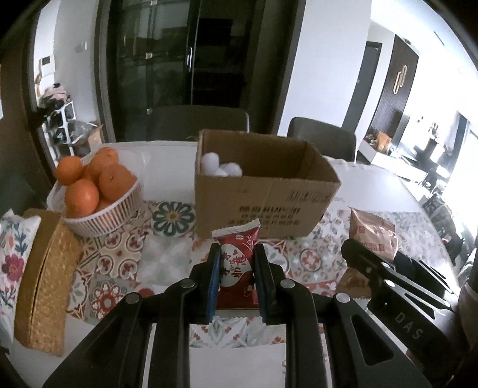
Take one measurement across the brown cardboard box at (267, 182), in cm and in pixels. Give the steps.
Real size ≈ 20.5 cm
Edge pixels: (267, 135), (267, 237)
Size in pixels = 237 − 135 = 102 px
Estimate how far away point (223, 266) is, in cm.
10.2
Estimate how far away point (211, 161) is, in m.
0.306
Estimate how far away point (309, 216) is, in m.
0.316
